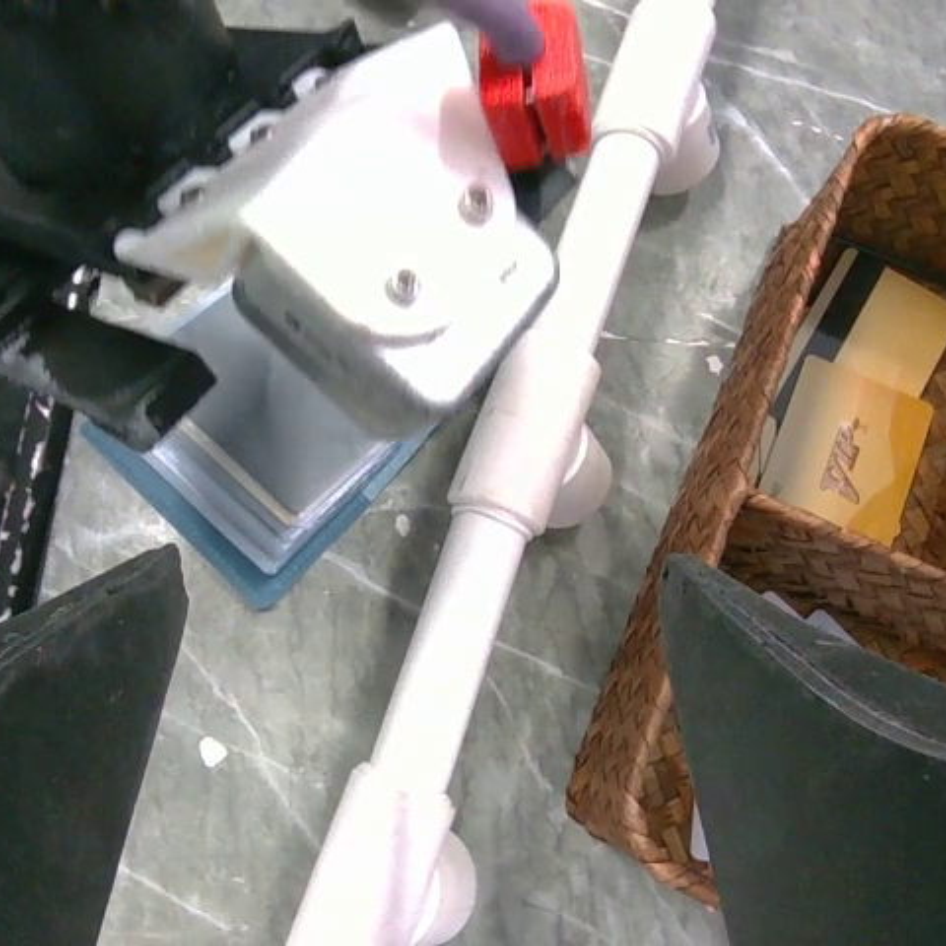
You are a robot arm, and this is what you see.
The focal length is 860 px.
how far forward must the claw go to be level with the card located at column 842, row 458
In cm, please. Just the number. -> 13.6
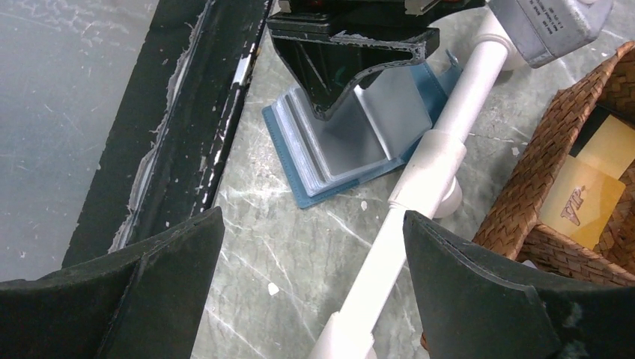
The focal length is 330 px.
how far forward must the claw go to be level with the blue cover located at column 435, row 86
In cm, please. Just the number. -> 16.8
